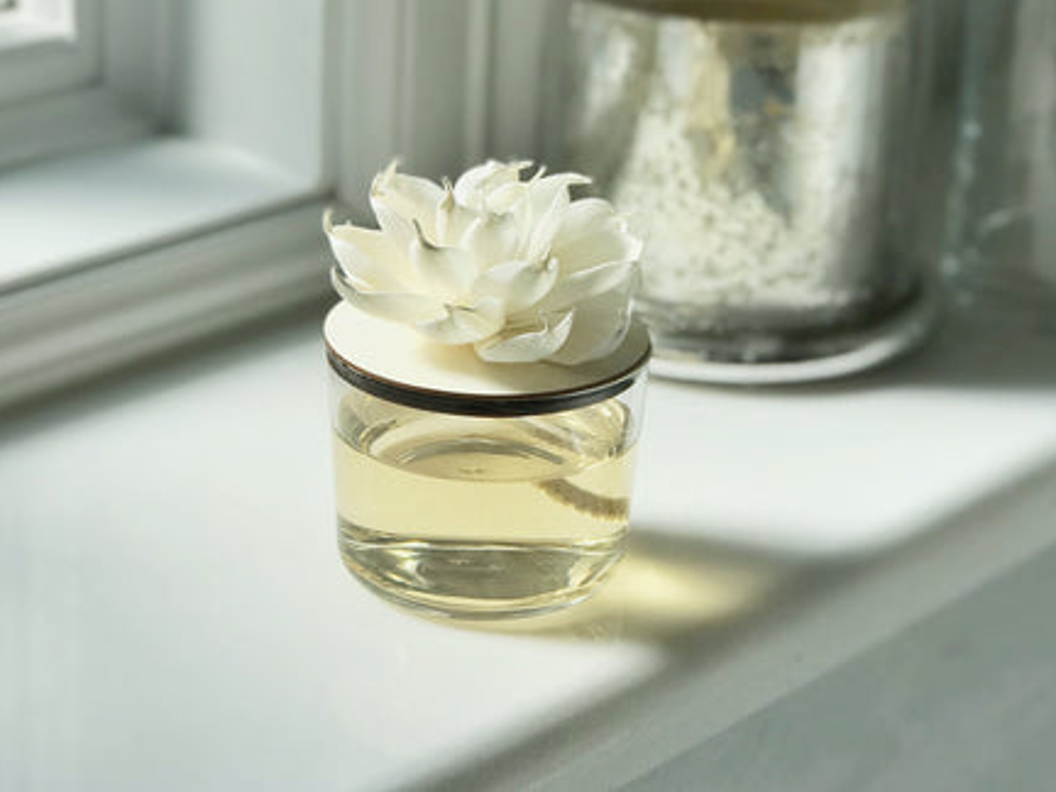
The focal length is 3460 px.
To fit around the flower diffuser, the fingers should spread 7.5 cm.
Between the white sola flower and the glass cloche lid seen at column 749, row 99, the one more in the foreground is the white sola flower.
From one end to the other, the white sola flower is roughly 7.7 cm.
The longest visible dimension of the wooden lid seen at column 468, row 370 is 7.4 cm.
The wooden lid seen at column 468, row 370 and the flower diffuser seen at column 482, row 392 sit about 1.3 cm from each other.
